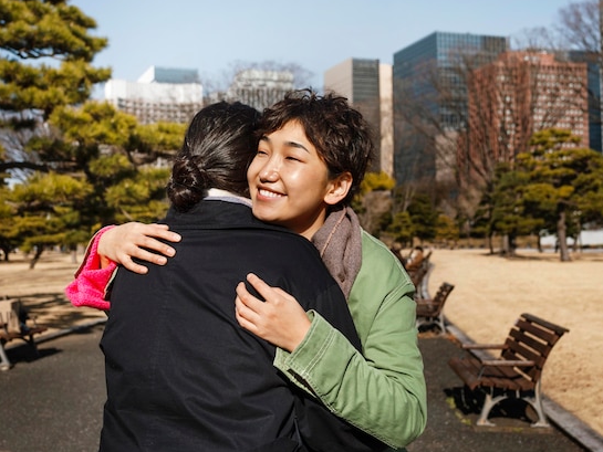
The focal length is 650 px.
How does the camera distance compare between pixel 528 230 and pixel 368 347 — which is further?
pixel 528 230

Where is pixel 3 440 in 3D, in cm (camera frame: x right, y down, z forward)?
(-232, 167, 508)

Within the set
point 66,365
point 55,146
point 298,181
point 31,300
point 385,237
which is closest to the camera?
point 298,181

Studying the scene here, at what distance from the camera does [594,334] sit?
9.40 metres

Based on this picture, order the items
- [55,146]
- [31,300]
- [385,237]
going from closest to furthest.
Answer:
1. [55,146]
2. [31,300]
3. [385,237]

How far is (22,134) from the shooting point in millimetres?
26939

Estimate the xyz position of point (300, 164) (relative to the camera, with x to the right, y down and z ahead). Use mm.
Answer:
(-2, -139, 1463)

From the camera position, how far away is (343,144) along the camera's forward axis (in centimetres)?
147

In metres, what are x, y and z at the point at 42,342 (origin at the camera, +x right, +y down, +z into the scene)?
(-3.97, 1.78, 10.01)

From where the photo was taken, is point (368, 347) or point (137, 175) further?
point (137, 175)

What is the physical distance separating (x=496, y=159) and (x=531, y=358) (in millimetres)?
35290

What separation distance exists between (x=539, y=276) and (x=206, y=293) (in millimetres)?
20743

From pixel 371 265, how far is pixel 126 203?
11678 millimetres

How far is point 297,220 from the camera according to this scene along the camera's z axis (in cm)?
154

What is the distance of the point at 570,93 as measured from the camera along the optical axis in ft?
124

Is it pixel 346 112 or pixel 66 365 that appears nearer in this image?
pixel 346 112

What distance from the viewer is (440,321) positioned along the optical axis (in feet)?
33.9

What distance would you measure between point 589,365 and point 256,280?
7092 mm

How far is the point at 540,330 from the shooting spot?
5567 mm

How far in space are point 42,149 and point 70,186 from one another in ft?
5.49

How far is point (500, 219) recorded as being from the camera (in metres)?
31.7

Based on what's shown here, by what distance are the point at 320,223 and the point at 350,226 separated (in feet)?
0.45

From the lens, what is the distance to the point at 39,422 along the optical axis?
556 cm
